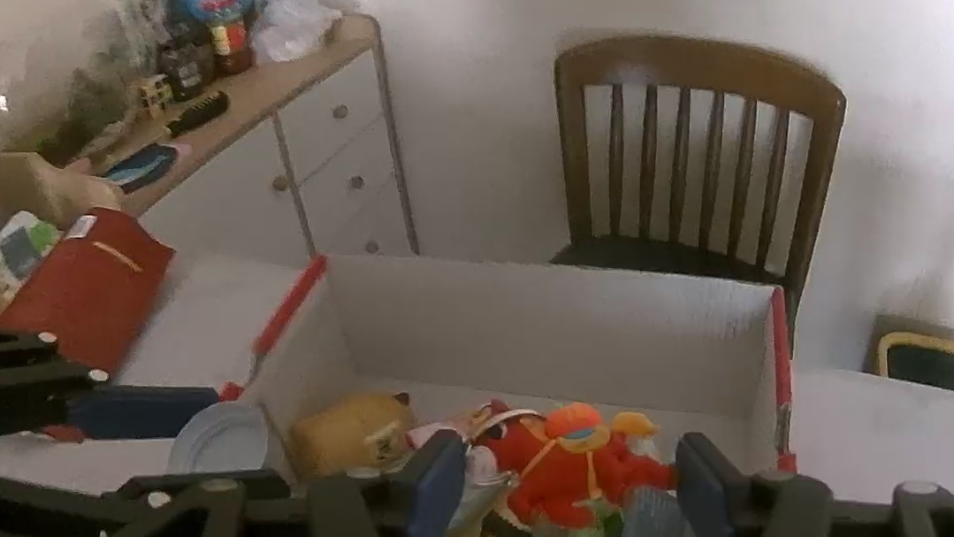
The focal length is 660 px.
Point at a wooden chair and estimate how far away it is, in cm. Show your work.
Pixel: (694, 157)
Opposite edges: (559, 134), (825, 196)
Size in the image = sqrt((825 - 559)**2 + (196 - 134)**2) = 273 px
Actual size ~ 43.3 cm
Distance = focal length * actual size / size in the image = 660 * 43.3 / 273 = 104.7 cm
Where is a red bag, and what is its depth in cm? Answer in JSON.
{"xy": [88, 286], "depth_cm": 46.6}
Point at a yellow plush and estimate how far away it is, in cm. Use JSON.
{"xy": [354, 432], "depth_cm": 35.3}
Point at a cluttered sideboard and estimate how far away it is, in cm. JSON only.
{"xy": [296, 131], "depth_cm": 90.2}
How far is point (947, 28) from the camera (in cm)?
81.3
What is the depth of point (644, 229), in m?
1.140
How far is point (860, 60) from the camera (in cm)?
89.1
